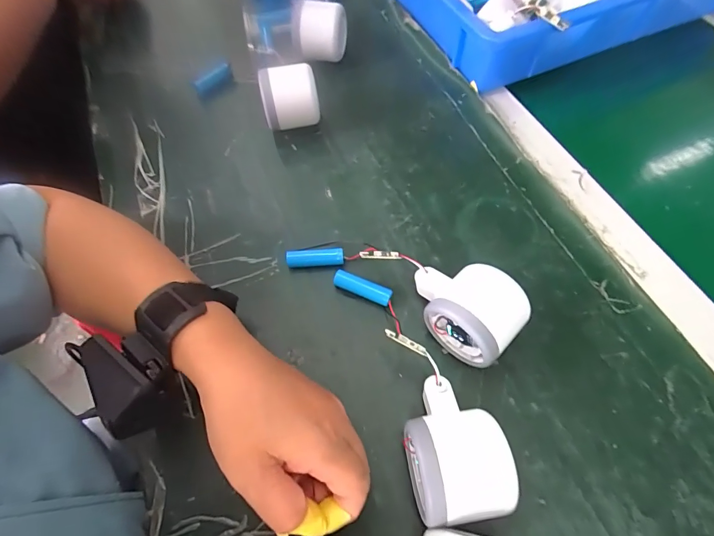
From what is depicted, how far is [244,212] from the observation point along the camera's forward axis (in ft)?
1.210

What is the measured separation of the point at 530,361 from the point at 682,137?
46.6 cm

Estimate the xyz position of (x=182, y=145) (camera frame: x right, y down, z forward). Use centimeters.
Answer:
(-18.7, -13.1, 40.9)

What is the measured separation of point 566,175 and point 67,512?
0.462m

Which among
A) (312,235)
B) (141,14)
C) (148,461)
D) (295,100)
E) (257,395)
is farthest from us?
(141,14)

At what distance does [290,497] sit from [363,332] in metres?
0.132

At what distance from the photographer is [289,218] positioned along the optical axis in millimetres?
364

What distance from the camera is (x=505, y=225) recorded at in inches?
13.91

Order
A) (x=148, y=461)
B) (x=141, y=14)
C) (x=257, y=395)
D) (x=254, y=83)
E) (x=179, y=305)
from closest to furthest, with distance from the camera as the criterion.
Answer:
(x=257, y=395) < (x=179, y=305) < (x=148, y=461) < (x=254, y=83) < (x=141, y=14)

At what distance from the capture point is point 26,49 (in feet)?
1.484

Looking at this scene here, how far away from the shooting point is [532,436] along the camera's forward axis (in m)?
0.270

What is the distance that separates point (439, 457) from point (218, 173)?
1.082ft

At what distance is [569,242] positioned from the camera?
33.9 cm

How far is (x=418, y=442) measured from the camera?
237 mm

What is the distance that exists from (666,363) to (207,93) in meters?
0.520

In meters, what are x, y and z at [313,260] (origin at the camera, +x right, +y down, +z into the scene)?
(-0.038, -0.007, 0.331)

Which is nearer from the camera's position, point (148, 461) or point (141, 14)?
point (148, 461)

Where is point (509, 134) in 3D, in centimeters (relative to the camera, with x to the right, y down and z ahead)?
(15.9, -13.9, 39.7)

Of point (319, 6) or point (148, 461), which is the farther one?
point (319, 6)

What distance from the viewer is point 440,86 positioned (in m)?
0.430

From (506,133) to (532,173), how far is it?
55 millimetres

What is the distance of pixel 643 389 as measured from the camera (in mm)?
282

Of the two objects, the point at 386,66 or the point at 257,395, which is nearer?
the point at 257,395
